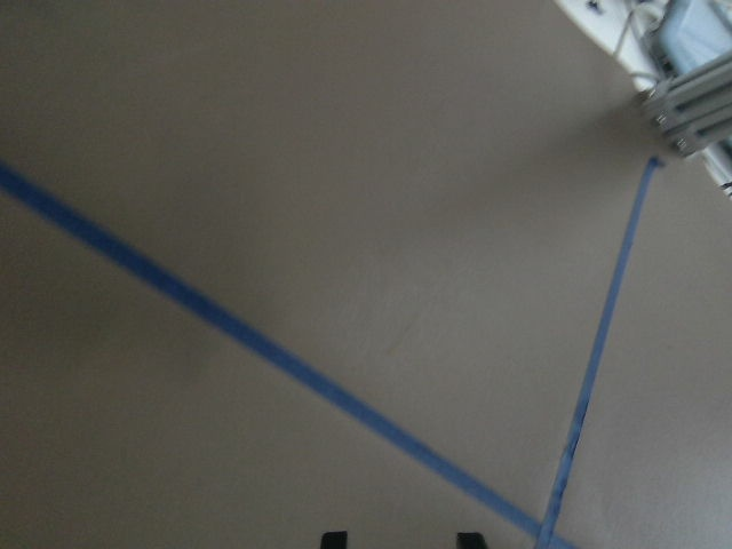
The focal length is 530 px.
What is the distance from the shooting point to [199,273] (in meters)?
0.225

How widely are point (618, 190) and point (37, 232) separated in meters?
0.334

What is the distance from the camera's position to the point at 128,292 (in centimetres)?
21.6

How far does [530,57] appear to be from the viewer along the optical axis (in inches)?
12.93

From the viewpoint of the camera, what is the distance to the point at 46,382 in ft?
0.667

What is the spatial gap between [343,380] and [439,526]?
0.276 ft

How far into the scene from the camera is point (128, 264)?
0.714 ft

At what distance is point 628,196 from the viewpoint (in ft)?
1.180

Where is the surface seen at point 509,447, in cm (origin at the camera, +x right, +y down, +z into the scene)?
(7.4, 8.8, 27.7)

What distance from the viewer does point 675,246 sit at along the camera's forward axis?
0.375m

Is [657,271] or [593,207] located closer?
[593,207]

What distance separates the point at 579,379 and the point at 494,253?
8.9 cm

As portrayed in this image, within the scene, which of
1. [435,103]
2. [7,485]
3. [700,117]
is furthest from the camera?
[700,117]

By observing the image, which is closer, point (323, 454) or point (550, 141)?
point (323, 454)

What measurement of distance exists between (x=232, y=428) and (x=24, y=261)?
10.4cm

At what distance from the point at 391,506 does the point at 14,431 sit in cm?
15.7

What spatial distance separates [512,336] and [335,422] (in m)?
0.111

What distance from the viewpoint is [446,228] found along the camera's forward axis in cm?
27.8

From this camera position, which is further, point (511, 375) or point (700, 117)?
point (700, 117)

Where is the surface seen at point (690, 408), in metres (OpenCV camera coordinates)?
(0.208, 0.085, 0.342)

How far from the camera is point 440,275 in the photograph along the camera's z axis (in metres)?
0.273

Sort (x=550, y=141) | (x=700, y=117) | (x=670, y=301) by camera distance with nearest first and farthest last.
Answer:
1. (x=550, y=141)
2. (x=670, y=301)
3. (x=700, y=117)

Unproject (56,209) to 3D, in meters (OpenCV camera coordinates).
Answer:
(-0.124, -0.027, 0.212)
